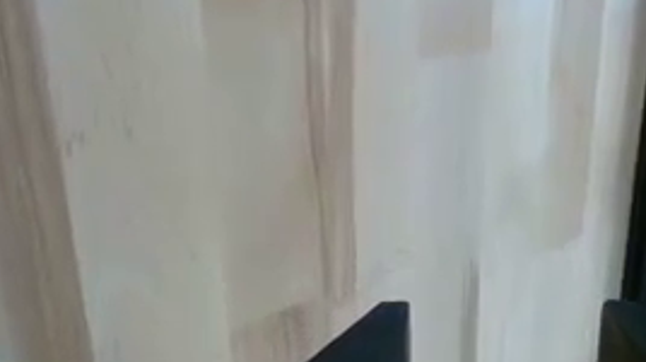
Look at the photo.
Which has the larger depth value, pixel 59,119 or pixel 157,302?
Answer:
Pixel 157,302.
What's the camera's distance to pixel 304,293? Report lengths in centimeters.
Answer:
27.9 centimetres.
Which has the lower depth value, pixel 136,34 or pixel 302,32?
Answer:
Pixel 136,34.
